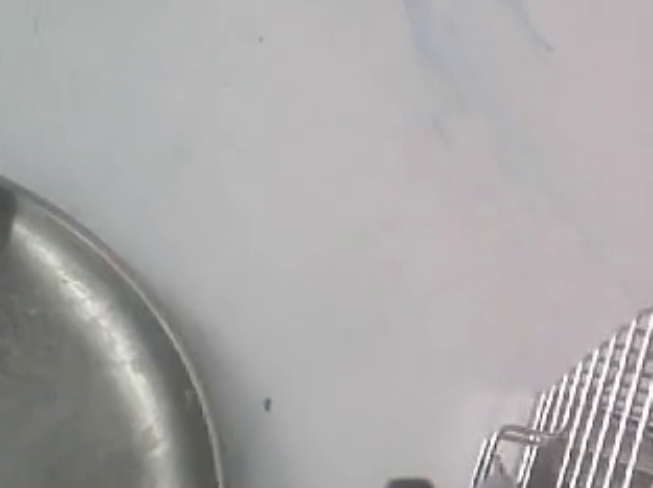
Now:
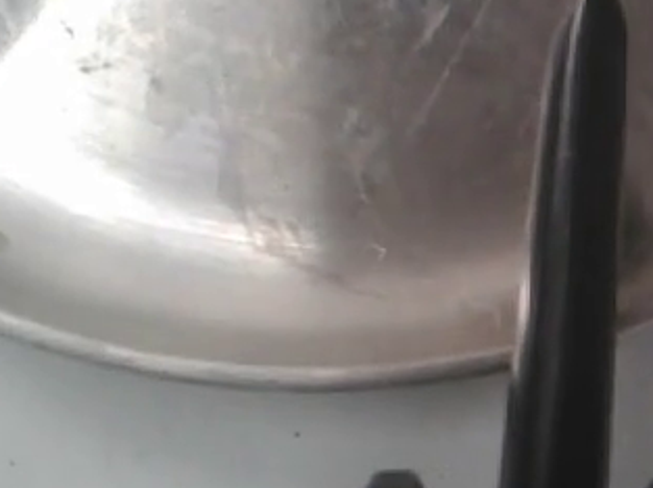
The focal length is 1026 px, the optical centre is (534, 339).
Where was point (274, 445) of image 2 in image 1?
out of view
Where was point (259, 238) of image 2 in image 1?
out of view
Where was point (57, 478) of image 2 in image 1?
out of view
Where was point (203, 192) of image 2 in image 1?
out of view
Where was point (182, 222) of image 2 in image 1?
out of view
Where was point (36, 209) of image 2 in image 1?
out of view
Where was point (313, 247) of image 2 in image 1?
out of view
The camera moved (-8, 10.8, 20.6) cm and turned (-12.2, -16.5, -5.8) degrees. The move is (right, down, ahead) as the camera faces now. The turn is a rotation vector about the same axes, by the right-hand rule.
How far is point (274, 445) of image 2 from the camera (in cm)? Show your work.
Match in image 1: out of view, so can't triangulate
Depth ~ 16.8 cm
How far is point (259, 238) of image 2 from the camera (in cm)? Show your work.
Match in image 1: out of view, so can't triangulate
Depth ~ 16.7 cm
